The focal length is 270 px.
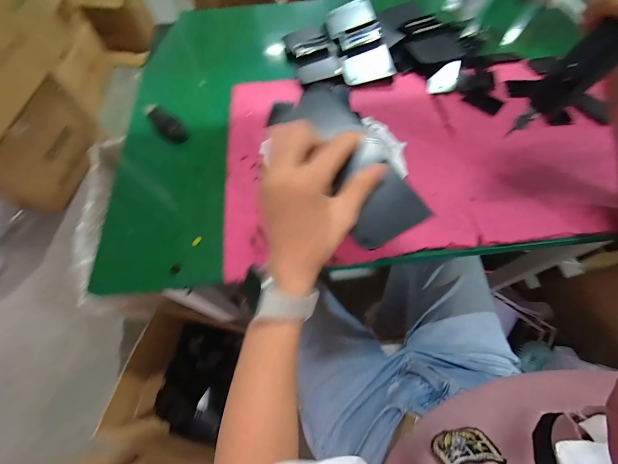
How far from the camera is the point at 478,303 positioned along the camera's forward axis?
0.49m

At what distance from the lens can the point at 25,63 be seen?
1100 millimetres

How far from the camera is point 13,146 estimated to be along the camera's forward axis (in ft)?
3.61

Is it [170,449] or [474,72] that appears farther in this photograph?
[170,449]

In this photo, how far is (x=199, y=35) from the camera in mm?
591

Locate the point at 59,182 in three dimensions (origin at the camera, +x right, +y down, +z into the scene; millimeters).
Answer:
(-1151, -228, 1242)

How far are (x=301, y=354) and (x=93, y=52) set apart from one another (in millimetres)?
2069

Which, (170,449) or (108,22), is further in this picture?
(108,22)

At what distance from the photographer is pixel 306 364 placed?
0.49m

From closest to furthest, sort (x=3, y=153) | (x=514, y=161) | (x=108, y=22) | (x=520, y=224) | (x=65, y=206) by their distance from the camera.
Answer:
(x=520, y=224) < (x=514, y=161) < (x=3, y=153) < (x=65, y=206) < (x=108, y=22)

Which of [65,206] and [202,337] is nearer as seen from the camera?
[202,337]

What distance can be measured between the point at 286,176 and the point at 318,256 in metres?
0.07

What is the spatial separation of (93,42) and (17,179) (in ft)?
3.20

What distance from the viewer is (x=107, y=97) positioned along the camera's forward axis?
1685 millimetres

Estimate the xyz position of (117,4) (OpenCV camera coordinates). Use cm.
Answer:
(-109.8, -130.8, 155.0)

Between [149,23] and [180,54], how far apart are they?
5.233ft

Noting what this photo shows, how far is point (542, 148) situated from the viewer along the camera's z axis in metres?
0.36

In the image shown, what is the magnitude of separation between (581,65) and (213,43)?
652mm

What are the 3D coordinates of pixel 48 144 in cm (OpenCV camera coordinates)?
(-115.9, -38.9, 120.2)

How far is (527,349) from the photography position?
0.77 m

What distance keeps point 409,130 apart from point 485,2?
18.31 inches

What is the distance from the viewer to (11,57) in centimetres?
106.3

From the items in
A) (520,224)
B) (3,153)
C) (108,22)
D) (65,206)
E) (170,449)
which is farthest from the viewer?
(108,22)
